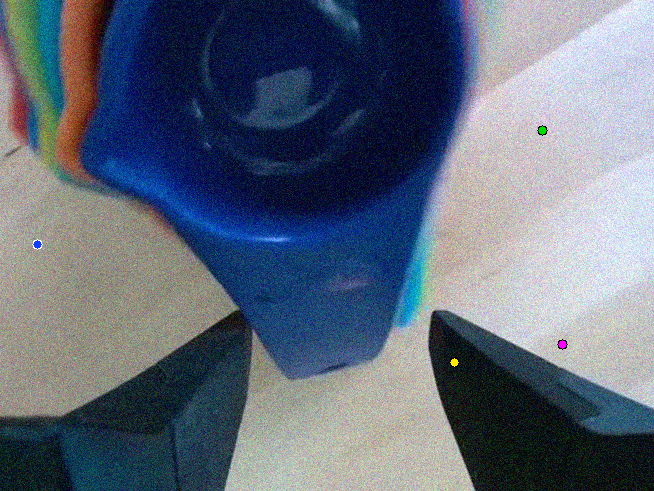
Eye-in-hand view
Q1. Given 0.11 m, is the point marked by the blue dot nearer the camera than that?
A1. no

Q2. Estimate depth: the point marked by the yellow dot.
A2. 0.093 m

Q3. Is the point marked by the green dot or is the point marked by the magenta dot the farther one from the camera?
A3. the point marked by the magenta dot

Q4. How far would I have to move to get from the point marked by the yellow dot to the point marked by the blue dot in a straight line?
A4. 0.130 m

